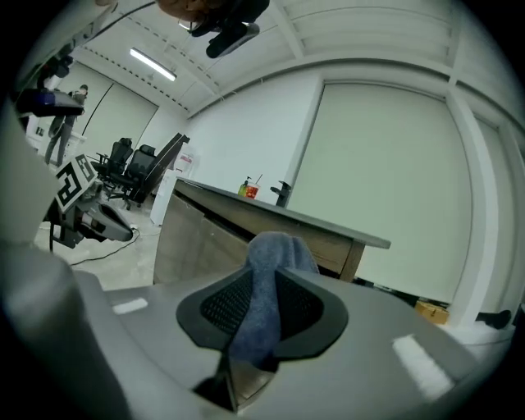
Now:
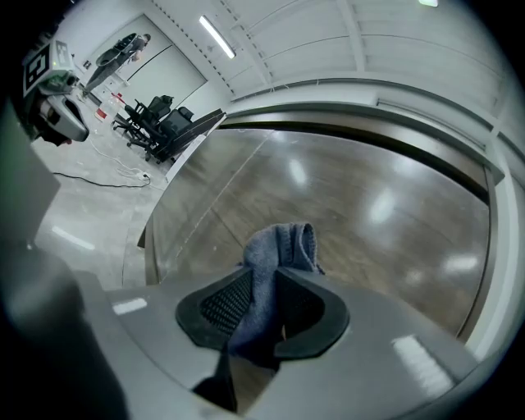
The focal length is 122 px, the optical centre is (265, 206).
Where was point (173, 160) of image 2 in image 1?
[152, 195]
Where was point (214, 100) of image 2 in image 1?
[171, 124]
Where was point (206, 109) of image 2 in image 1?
[165, 137]
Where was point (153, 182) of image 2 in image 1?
[142, 231]
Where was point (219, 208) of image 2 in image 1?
[193, 275]
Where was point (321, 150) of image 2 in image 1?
[225, 246]
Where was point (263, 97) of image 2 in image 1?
[216, 107]
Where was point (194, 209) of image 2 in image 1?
[182, 273]
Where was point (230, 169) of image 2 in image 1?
[191, 248]
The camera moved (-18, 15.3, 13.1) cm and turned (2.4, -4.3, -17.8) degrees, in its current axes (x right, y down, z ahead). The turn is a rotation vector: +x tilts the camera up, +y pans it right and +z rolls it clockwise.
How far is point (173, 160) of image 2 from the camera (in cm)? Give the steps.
In image 1: (152, 195)
Lens distortion: too large to triangulate
Depth by eye ≈ 281.7 cm
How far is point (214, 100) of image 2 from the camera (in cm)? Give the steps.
In image 1: (171, 124)
Lens distortion: too large to triangulate
Depth by eye ≈ 280.0 cm
